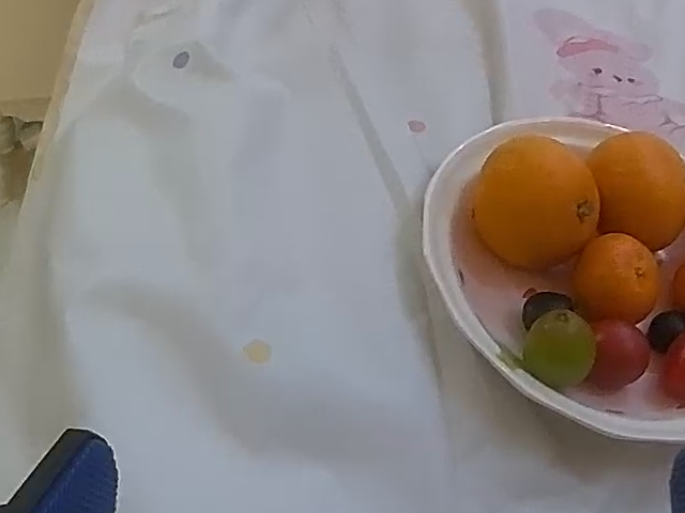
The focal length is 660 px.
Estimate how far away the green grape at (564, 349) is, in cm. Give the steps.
Real size: about 3.0 cm
Edges: (527, 331), (592, 364)
Apparent size = sqrt((592 - 527)^2 + (364 - 331)^2) = 73 px
Depth = focal length * real size / apparent size = 660 * 3.0 / 73 = 27.1 cm
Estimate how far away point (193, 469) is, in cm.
21.7
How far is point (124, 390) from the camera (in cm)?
22.9
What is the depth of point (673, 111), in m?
0.408
